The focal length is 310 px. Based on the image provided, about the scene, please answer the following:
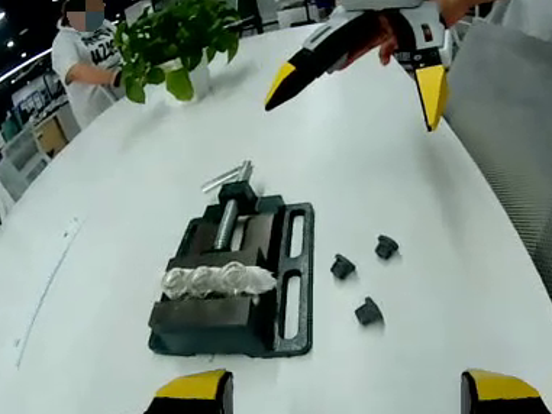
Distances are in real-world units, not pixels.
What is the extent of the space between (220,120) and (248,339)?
47.6cm

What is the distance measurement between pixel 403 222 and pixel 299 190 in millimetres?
120

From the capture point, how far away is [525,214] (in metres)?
0.227

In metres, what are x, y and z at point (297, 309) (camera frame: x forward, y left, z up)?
(0.219, -0.015, -0.076)

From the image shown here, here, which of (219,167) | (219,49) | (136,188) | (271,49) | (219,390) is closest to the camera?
(219,390)

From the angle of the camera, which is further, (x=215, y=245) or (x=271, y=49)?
(x=271, y=49)

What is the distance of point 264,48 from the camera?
1.197 meters

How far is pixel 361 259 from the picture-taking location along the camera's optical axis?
0.780ft

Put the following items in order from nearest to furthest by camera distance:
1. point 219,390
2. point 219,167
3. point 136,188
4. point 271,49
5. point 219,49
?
point 219,390, point 219,167, point 136,188, point 219,49, point 271,49

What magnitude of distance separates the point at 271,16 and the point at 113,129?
5.202m

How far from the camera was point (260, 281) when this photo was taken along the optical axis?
20.0 cm

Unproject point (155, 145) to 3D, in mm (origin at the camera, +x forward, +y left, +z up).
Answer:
(588, 250, 129)

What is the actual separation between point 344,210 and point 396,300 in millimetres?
111

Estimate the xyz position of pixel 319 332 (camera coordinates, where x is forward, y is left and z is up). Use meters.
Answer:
(0.200, -0.028, -0.088)

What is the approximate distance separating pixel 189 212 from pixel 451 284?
292 mm

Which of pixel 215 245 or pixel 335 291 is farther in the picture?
pixel 215 245

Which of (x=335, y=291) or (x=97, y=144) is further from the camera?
(x=97, y=144)

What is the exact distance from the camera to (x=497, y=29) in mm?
294

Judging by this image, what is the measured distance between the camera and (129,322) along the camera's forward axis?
0.840 ft

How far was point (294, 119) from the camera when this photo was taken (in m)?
0.488

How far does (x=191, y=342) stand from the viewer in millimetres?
195

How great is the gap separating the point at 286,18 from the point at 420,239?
5.901 meters

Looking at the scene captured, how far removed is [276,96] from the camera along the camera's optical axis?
274 mm
